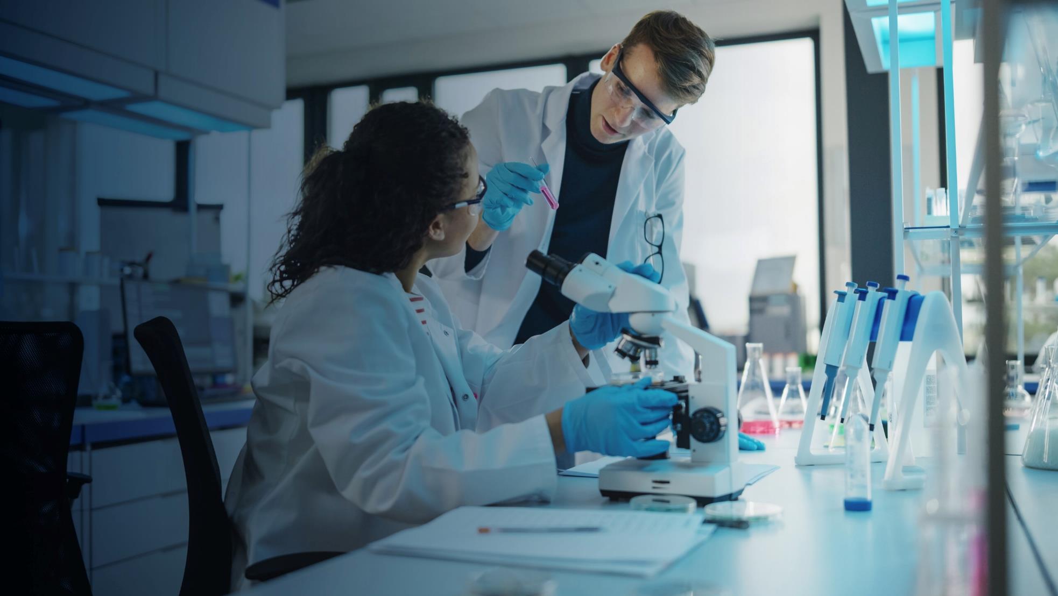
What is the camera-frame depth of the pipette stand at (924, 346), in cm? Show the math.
Edge pixels: (943, 292), (900, 490)
True size parallel to the image plane ≈ 31.1 cm
Size in the image = sqrt((943 - 900)^2 + (490 - 292)^2) = 203 px
Focal length ≈ 820 px
Depth = focal length * true size / size in the image = 820 * 31.1 / 203 = 125.6 cm
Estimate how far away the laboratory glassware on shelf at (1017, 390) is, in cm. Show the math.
Edge pixels: (1018, 360), (1017, 418)
True size parallel to the image plane ≈ 15.1 cm
Size in the image = sqrt((1018 - 1017)^2 + (418 - 360)^2) = 58 px
Depth = focal length * true size / size in the image = 820 * 15.1 / 58 = 213.5 cm
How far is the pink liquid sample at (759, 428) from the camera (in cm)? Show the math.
Edge pixels: (740, 428), (779, 427)
True size parallel to the image plane ≈ 9.3 cm
Size in the image = sqrt((779 - 740)^2 + (428 - 427)^2) = 39 px
Depth = focal length * true size / size in the image = 820 * 9.3 / 39 = 195.5 cm
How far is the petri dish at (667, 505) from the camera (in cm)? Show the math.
Edge pixels: (629, 501), (697, 505)
True size parallel to the image plane ≈ 8.5 cm
Size in the image = sqrt((697 - 629)^2 + (505 - 501)^2) = 68 px
Depth = focal length * true size / size in the image = 820 * 8.5 / 68 = 102.5 cm
